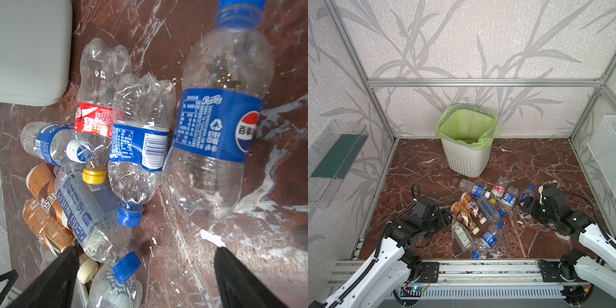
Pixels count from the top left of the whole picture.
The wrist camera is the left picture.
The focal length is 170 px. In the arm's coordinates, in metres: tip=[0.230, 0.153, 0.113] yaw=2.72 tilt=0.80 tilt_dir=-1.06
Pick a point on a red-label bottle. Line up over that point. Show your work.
Red-label bottle: pixel (94, 120)
Where the gripper would land: (186, 221)
Offset right in the picture ≈ -0.109 m
Offset up in the picture ≈ 0.085 m
Picture right, in the arm's axes = (cos(yaw), sin(yaw)) = (cos(2.72), sin(2.72)) = (-0.912, 0.409)
Picture up, in the arm's axes = (-sin(yaw), cos(yaw)) = (-0.409, -0.912)
Move = offset right × picture right + offset up × picture up = -0.109 × (-0.912, 0.409) + 0.085 × (-0.409, -0.912) = (0.065, -0.122) m
New position = tip + move = (0.230, 0.153) + (0.065, -0.122) = (0.295, 0.031) m
Distance to move = √(0.065² + (-0.122)²) = 0.138 m
Lined up before moving (within 0.02 m)? 0.138 ≥ 0.02, so no
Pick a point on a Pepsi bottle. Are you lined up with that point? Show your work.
Pepsi bottle: pixel (218, 127)
Where the gripper would land: (186, 221)
Offset right in the picture ≈ 0.025 m
Offset up in the picture ≈ 0.066 m
Picture right, in the arm's axes = (cos(yaw), sin(yaw)) = (cos(2.72), sin(2.72)) = (-0.912, 0.409)
Picture up, in the arm's axes = (-sin(yaw), cos(yaw)) = (-0.409, -0.912)
Move = offset right × picture right + offset up × picture up = 0.025 × (-0.912, 0.409) + 0.066 × (-0.409, -0.912) = (-0.050, -0.050) m
New position = tip + move = (0.230, 0.153) + (-0.050, -0.050) = (0.180, 0.103) m
Distance to move = √((-0.050)² + (-0.050)²) = 0.071 m
Lined up (within 0.02 m)? 0.071 ≥ 0.02, so no
